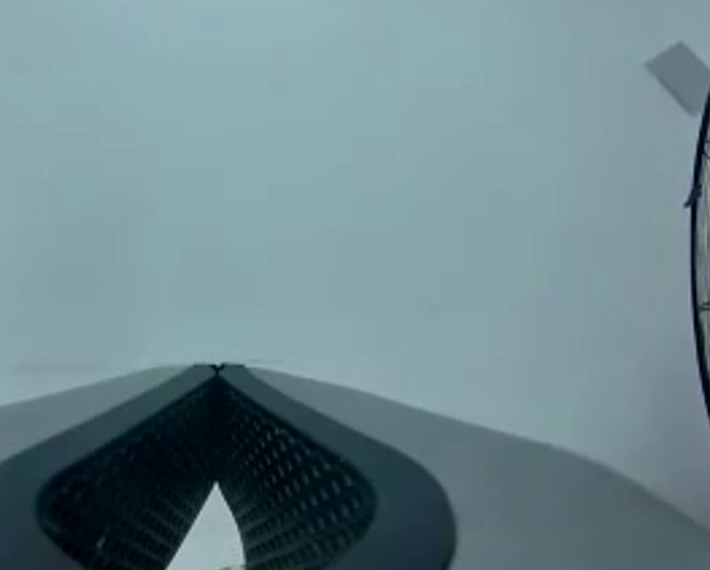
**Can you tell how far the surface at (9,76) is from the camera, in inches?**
Around 21.0 inches.

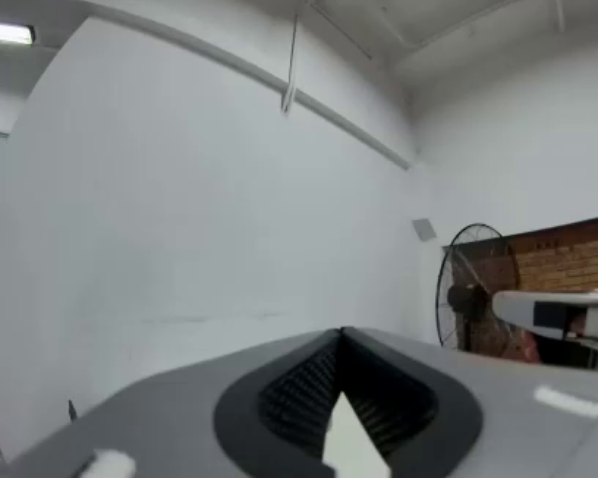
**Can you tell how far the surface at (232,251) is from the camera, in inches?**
Around 31.1 inches.

